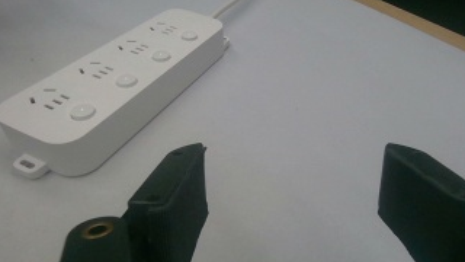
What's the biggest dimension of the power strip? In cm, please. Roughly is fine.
20
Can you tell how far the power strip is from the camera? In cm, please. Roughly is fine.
20
